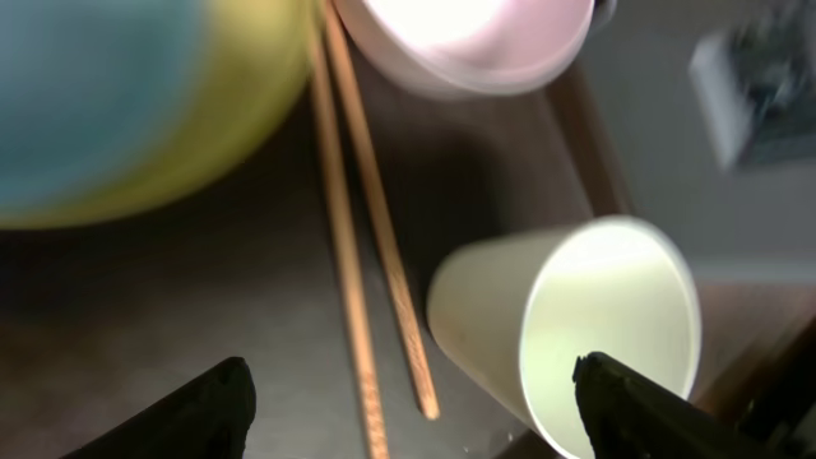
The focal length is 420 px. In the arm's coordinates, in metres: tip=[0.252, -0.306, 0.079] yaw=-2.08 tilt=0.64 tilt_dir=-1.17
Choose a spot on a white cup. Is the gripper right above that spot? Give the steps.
White cup: at (457, 49)
Spot straight below the gripper: (321, 316)
Offset right in the picture ≈ 0.060 m
Offset up in the picture ≈ 0.124 m
Picture right, in the arm's axes = (cos(yaw), sin(yaw)) = (cos(-2.08), sin(-2.08)) = (-0.487, -0.873)
Picture up, in the arm's axes = (-sin(yaw), cos(yaw)) = (0.873, -0.487)
Move = offset right × picture right + offset up × picture up = 0.060 × (-0.487, -0.873) + 0.124 × (0.873, -0.487) = (0.079, -0.113) m
Target = tip + move = (0.252, -0.306) + (0.079, -0.113) = (0.331, -0.419) m
Distance to move = √(0.079² + (-0.113)²) = 0.138 m
Lined up (within 0.02 m)? 0.138 ≥ 0.02, so no
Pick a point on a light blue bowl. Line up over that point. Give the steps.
Light blue bowl: at (100, 56)
Spot straight below the gripper: (321, 316)
Offset right in the picture ≈ -0.080 m
Offset up in the picture ≈ 0.095 m
Picture right, in the arm's axes = (cos(yaw), sin(yaw)) = (cos(-2.08), sin(-2.08)) = (-0.487, -0.873)
Picture up, in the arm's axes = (-sin(yaw), cos(yaw)) = (0.873, -0.487)
Move = offset right × picture right + offset up × picture up = -0.080 × (-0.487, -0.873) + 0.095 × (0.873, -0.487) = (0.122, 0.024) m
Target = tip + move = (0.252, -0.306) + (0.122, 0.024) = (0.374, -0.282) m
Distance to move = √(0.122² + 0.024²) = 0.124 m
Lined up before the move (within 0.02 m)? 0.124 ≥ 0.02, so no
